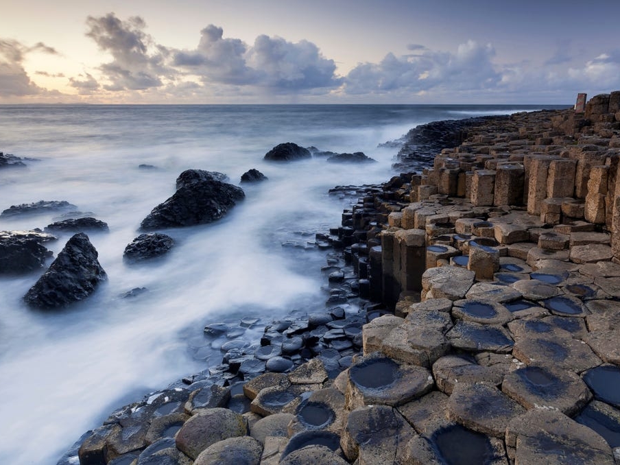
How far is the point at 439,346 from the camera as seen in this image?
121 inches

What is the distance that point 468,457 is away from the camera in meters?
2.19

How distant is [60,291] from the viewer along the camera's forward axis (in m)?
8.70

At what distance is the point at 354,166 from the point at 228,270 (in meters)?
15.5

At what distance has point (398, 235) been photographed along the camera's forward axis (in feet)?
22.1

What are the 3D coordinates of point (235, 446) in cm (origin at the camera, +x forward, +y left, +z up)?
(292, 50, -147)

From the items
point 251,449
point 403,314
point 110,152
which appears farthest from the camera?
point 110,152

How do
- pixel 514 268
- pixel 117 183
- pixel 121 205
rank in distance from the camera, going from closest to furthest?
pixel 514 268, pixel 121 205, pixel 117 183

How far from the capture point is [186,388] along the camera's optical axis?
5480 mm

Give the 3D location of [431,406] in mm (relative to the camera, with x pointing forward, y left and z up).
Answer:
(2677, -802, -1141)

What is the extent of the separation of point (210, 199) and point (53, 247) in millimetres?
4557

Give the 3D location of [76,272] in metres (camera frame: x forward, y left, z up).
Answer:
(9.04, 4.76, -0.82)

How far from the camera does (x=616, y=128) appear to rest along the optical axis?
1018 centimetres

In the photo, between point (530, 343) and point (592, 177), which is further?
point (592, 177)

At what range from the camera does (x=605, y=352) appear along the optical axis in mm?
2778

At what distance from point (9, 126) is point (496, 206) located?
245ft

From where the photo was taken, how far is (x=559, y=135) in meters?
11.5

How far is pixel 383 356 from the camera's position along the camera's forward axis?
3.21m

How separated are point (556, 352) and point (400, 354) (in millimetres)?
1134

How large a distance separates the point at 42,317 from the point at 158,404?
4.90 metres

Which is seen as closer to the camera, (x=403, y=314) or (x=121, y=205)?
(x=403, y=314)

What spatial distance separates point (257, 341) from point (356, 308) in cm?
185

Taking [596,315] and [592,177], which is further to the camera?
[592,177]
